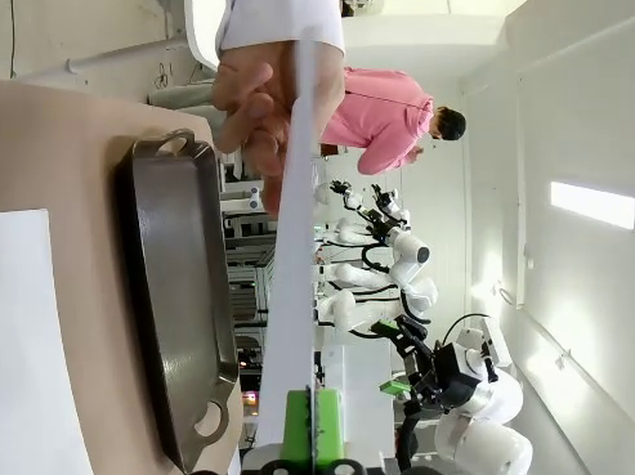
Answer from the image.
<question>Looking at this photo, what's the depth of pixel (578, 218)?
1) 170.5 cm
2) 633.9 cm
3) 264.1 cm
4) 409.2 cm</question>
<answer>3</answer>
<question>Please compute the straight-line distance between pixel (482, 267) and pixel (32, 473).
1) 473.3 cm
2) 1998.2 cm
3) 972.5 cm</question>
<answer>1</answer>
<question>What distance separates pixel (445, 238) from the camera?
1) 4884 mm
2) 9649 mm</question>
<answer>1</answer>
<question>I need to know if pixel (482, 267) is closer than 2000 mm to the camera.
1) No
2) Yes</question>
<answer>1</answer>
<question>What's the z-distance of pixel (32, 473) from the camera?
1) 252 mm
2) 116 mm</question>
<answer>1</answer>
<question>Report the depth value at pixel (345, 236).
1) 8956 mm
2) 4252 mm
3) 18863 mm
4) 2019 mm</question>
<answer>2</answer>
